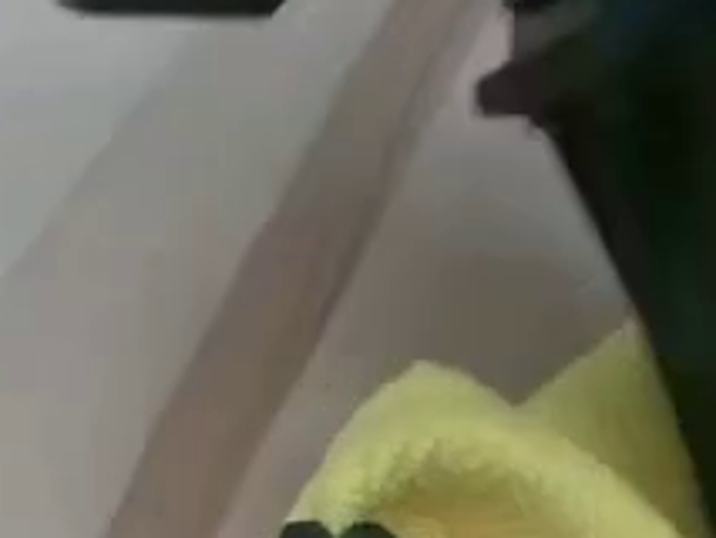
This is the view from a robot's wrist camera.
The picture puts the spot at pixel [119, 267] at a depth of 15.8 cm.
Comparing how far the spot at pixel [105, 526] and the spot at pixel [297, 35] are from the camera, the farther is the spot at pixel [297, 35].
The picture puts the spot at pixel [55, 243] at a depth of 15.8 cm.
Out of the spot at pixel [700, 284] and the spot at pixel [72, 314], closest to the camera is the spot at pixel [700, 284].
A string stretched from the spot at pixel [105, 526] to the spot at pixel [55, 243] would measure 4.6 cm.
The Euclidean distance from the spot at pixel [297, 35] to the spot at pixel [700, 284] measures 9.7 cm.
